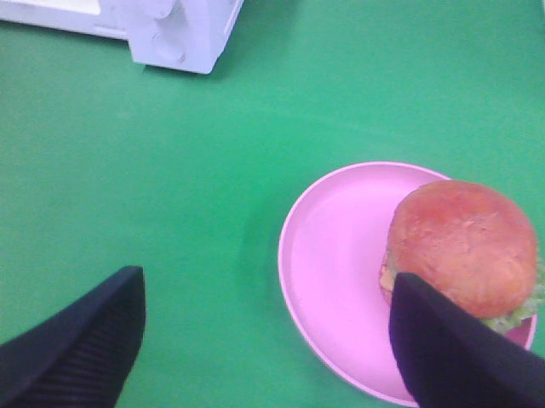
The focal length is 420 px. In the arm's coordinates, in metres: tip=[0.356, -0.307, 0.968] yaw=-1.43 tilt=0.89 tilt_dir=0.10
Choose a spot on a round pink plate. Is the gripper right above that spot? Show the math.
Round pink plate: at (341, 256)
Where the gripper would land: (250, 386)
Offset right in the image ≈ 0.077 m
Offset up in the image ≈ 0.102 m
Image right, in the arm's axes = (cos(yaw), sin(yaw)) = (cos(-1.43), sin(-1.43)) = (0.140, -0.990)
Image up, in the arm's axes = (-sin(yaw), cos(yaw)) = (0.990, 0.140)
Move = offset right · image right + offset up · image up = 0.077 · (0.140, -0.990) + 0.102 · (0.990, 0.140) = (0.112, -0.062) m
New position = tip + move = (0.356, -0.307) + (0.112, -0.062) = (0.468, -0.369) m
Length of the move = √(0.112² + (-0.062)²) = 0.128 m
Lined up (within 0.02 m)? 0.128 ≥ 0.02, so no
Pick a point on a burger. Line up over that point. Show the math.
Burger: at (464, 246)
Where the gripper would land: (250, 386)
Offset right in the image ≈ 0.138 m
Offset up in the image ≈ 0.075 m
Image right, in the arm's axes = (cos(yaw), sin(yaw)) = (cos(-1.43), sin(-1.43)) = (0.140, -0.990)
Image up, in the arm's axes = (-sin(yaw), cos(yaw)) = (0.990, 0.140)
Move = offset right · image right + offset up · image up = 0.138 · (0.140, -0.990) + 0.075 · (0.990, 0.140) = (0.094, -0.126) m
New position = tip + move = (0.356, -0.307) + (0.094, -0.126) = (0.450, -0.433) m
Length of the move = √(0.094² + (-0.126)²) = 0.157 m
Lined up before moving (within 0.02 m)? 0.157 ≥ 0.02, so no
